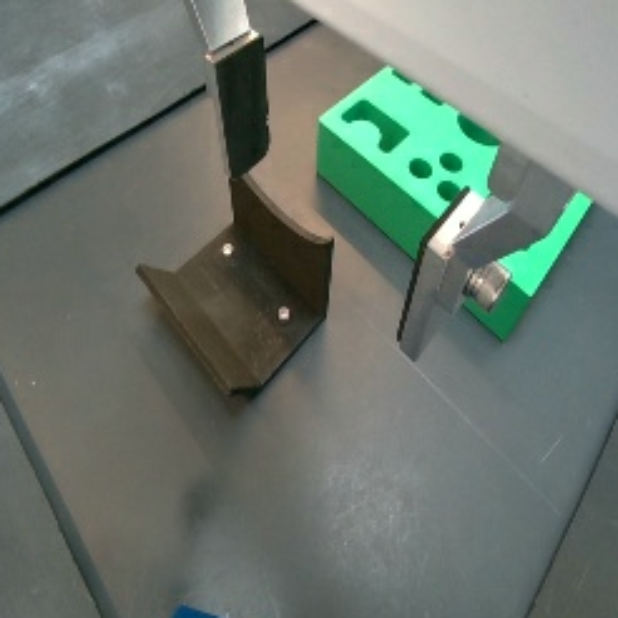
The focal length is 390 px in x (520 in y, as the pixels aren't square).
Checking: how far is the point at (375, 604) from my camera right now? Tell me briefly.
The scene depth at the point at (375, 604) is 24.9 centimeters.
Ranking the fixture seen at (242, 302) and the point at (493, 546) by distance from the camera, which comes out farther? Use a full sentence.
Of the fixture seen at (242, 302) and the point at (493, 546), the one with the larger depth is the fixture seen at (242, 302).
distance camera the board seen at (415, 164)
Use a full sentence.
Looking through the camera, the board seen at (415, 164) is about 37.1 centimeters away.
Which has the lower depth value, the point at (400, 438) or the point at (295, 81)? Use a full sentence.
In the depth comparison of the point at (400, 438) and the point at (295, 81), the closer one is the point at (400, 438).
